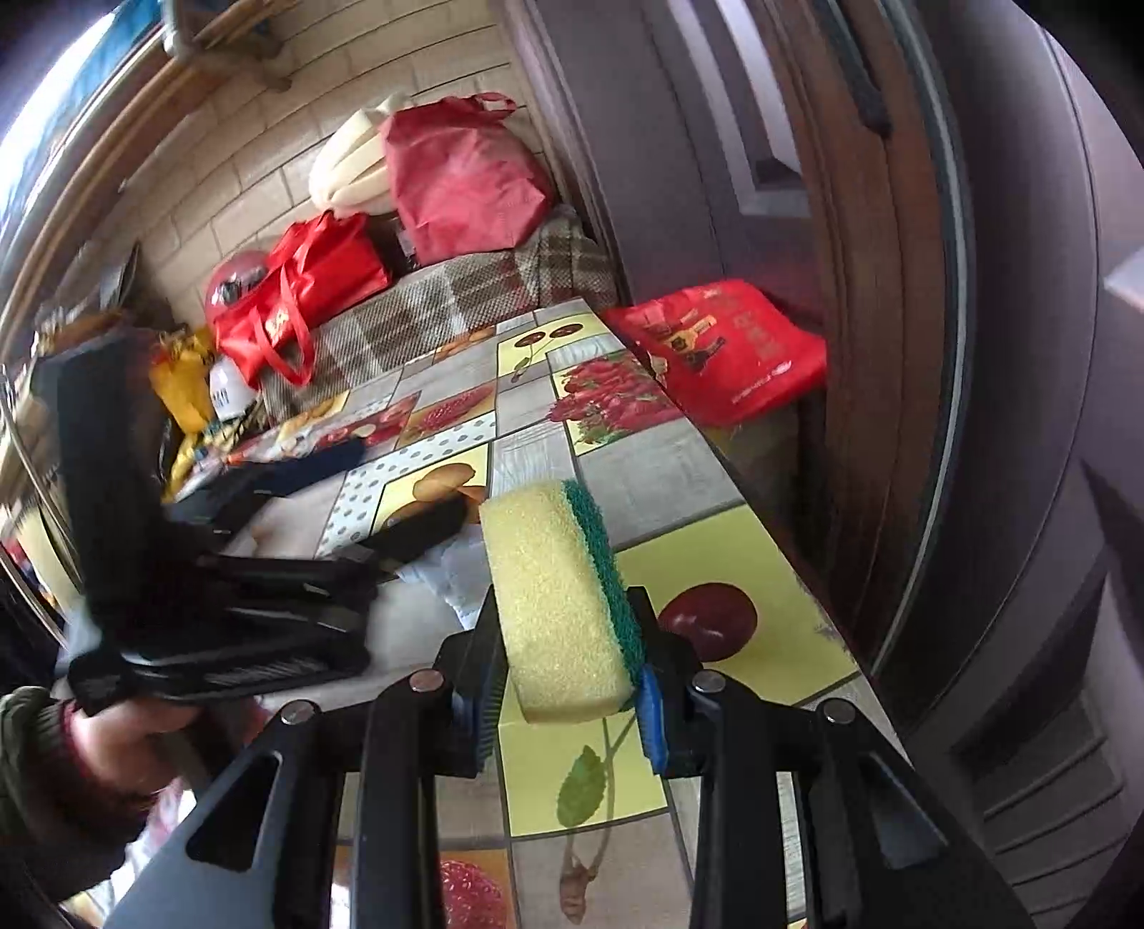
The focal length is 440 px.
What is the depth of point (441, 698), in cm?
7.2
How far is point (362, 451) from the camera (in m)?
0.211
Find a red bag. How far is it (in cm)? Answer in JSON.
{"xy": [470, 189], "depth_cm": 58.2}
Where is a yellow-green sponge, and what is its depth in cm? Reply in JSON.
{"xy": [570, 630], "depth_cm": 8.9}
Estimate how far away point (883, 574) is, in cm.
28.0
